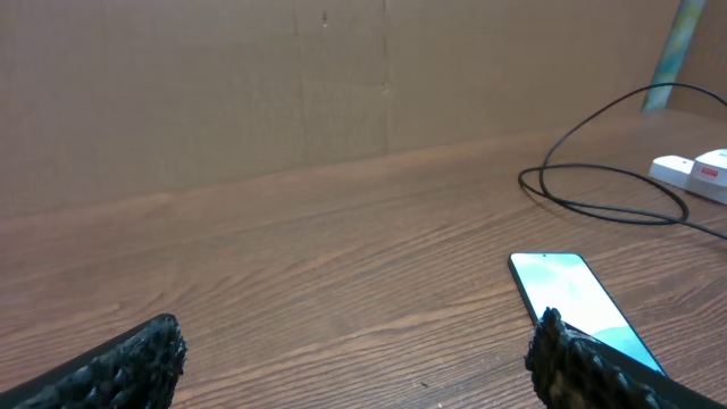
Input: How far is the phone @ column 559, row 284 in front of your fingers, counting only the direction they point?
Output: 21.0 cm.
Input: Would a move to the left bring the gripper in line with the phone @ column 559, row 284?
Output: No.
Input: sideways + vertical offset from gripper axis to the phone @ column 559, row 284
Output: Right 18.5 cm, then down 14.8 cm.
